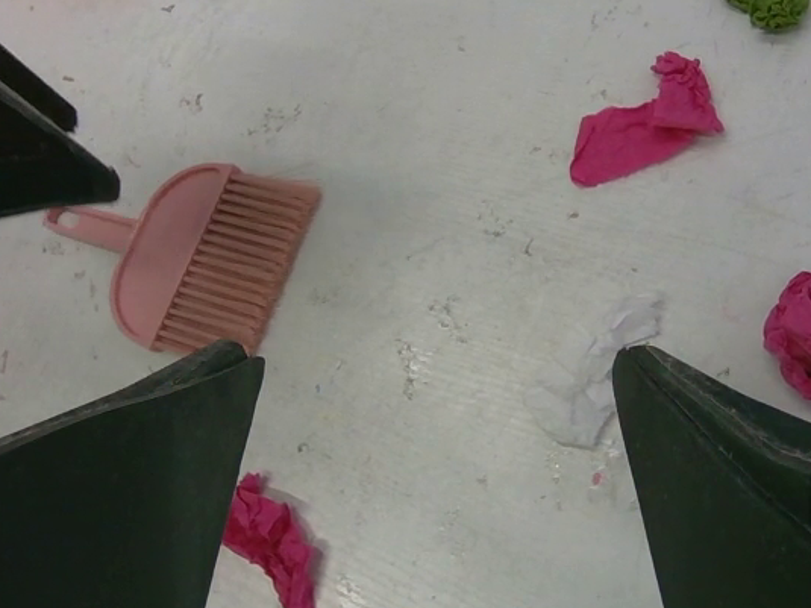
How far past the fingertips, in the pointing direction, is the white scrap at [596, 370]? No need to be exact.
8 centimeters
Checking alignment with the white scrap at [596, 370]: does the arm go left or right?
right
